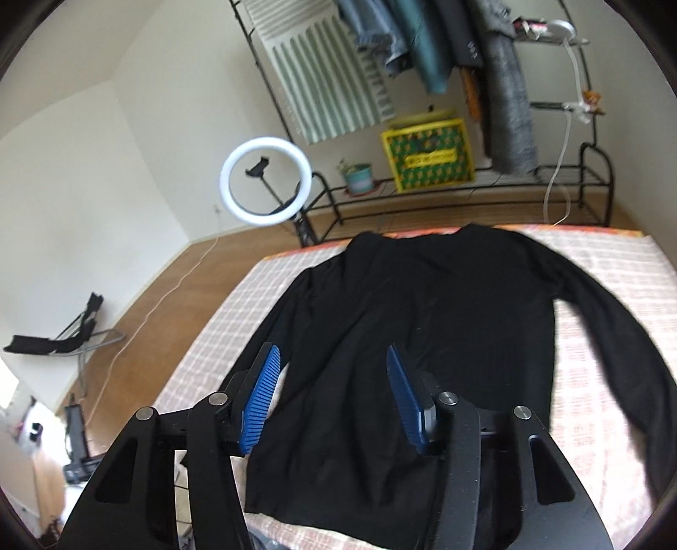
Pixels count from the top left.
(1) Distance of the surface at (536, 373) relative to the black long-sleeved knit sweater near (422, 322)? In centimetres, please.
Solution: about 18.7 centimetres
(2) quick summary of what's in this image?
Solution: A gripper with blue-padded fingers points at a black long-sleeved top laid out on a checkered cloth, with a ring light and a clothes rack behind it.
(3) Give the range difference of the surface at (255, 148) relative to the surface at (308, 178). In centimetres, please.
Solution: about -8.4 centimetres
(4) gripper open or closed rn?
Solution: Open
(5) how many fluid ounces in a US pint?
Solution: 16 fluid ounces
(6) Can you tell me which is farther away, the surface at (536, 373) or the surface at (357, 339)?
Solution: the surface at (357, 339)
